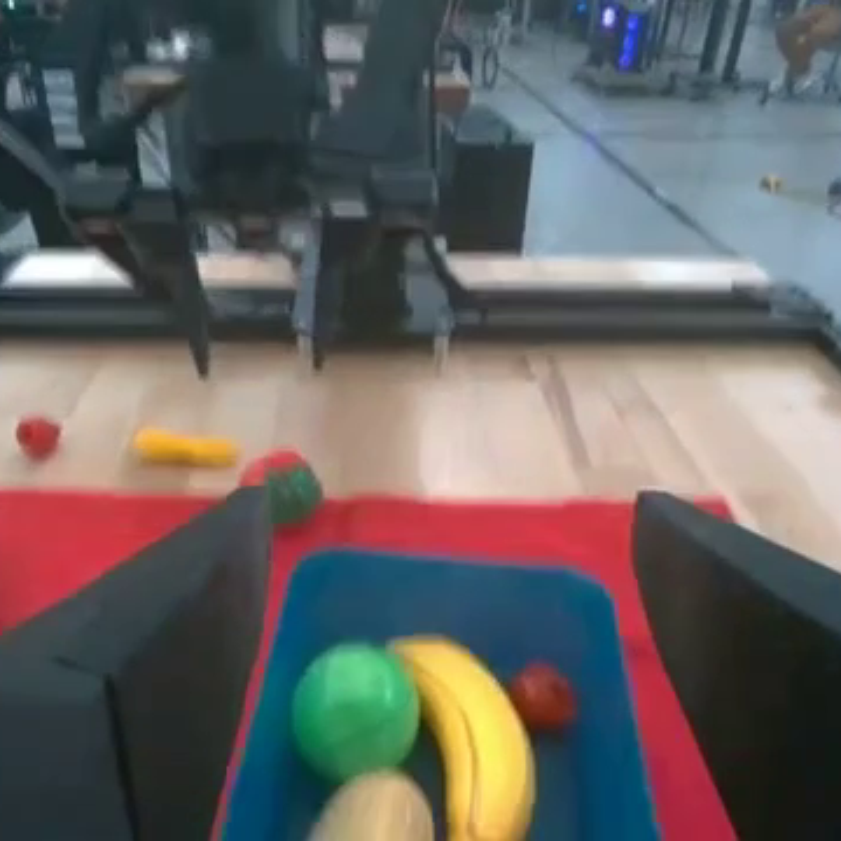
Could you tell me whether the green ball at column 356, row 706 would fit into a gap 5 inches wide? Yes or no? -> Yes
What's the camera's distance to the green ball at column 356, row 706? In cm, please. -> 27.1 centimeters
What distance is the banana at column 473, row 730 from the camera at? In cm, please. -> 27.9 centimeters
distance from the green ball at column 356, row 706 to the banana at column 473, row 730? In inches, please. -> 1.8 inches
